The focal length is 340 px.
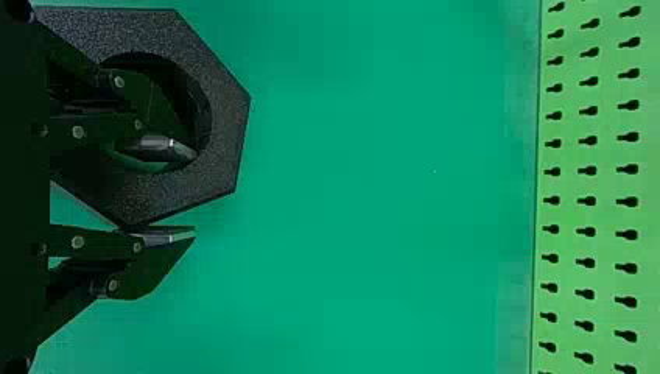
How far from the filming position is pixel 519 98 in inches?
22.75

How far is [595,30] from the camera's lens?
1.831 feet

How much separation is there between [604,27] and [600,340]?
0.506 meters

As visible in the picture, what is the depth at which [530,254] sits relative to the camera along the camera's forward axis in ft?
1.956

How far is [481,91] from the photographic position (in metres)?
0.530

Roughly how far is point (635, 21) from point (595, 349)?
520 millimetres

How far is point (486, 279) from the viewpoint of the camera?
536 mm

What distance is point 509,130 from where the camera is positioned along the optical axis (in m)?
0.565

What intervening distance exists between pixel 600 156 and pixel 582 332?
287 mm

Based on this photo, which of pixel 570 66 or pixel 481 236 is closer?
pixel 481 236

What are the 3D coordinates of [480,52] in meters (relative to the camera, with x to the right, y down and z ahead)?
(0.236, -0.219, 0.531)

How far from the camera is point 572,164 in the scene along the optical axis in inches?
22.34

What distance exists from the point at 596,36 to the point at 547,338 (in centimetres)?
51.9

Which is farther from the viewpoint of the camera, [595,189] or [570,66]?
[570,66]

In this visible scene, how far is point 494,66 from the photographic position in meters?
0.543

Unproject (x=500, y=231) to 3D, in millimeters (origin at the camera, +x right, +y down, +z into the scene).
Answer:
(277, 68, 549)

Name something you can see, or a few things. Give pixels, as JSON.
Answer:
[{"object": "nut", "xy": [226, 117]}]
